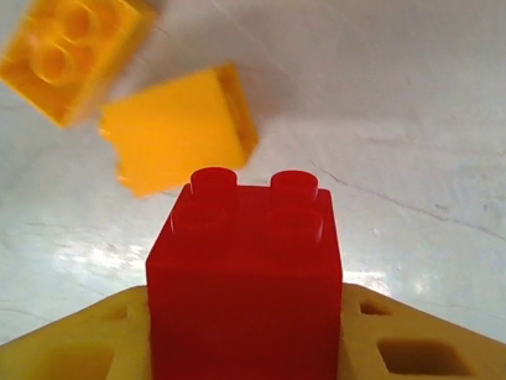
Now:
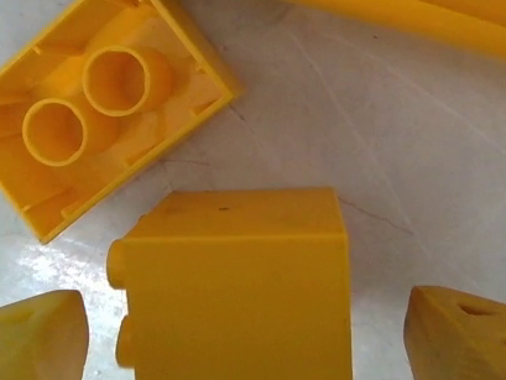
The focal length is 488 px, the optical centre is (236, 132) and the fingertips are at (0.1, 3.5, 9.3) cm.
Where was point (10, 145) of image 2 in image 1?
[32, 81]
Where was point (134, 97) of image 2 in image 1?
[92, 32]
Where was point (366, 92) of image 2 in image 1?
out of view
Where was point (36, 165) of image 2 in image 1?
[49, 87]
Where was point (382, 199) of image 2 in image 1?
[263, 59]
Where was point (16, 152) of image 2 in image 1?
[36, 84]
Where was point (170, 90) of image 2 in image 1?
[113, 23]
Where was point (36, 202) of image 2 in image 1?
[54, 107]
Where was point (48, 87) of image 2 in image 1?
[45, 40]
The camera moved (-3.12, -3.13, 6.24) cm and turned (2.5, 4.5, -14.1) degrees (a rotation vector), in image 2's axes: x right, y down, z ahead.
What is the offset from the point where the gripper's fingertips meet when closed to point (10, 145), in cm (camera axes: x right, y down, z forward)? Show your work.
Match in image 1: (32, 81)
Lens distortion: small
With the camera's turn undone = (32, 81) rotated by (-2.5, -4.5, 14.1) degrees = (4, 47)
Shift in y = 47 − 145 = -98 px
Pixels from centre = 47 − 132 = -85 px
Depth = (focal length × move down − pixels from centre × move ahead) / shift = (488 × (-3.13) − (-85) × 6.24) / (-98) = (-1527.44 − (-530.4)) / (-98) = -997.04 / (-98) = 10.2 cm
Right of the camera = (x − centre x) × depth / focal length = (10 − 236) × 10.2 / 488 = -4.7 cm
Down from the camera = (y − centre y) × depth / focal length = (145 − 132) × 10.2 / 488 = 0.3 cm
Offset = (right, down, depth) − fingertips = (-4.7, 0.3, 10.2) − (0.1, 3.5, 9.3) = (-4.8, -3.2, 0.9) cm
Would the fingertips close on that exact spot? no
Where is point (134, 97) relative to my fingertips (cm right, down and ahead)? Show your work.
Match in image 1: (92, 32)
Lens distortion: small
With the camera's turn undone = (92, 32) rotated by (-2.5, -4.5, 14.1) degrees = (78, 14)
Shift in y = 14 − 97 = -83 px
Pixels from centre = 14 − 132 = -118 px
Depth = (focal length × move down − pixels from centre × move ahead) / shift = (488 × (-3.13) − (-118) × 6.24) / (-83) = (-1527.44 − (-736.32)) / (-83) = -791.12 / (-83) = 9.5 cm
Right of the camera = (x − centre x) × depth / focal length = (134 − 236) × 9.5 / 488 = -2.0 cm
Down from the camera = (y − centre y) × depth / focal length = (97 − 132) × 9.5 / 488 = -0.7 cm
Offset = (right, down, depth) − fingertips = (-2.0, -0.7, 9.5) − (0.1, 3.5, 9.3) = (-2.1, -4.2, 0.2) cm
Would the fingertips close on that exact spot? no
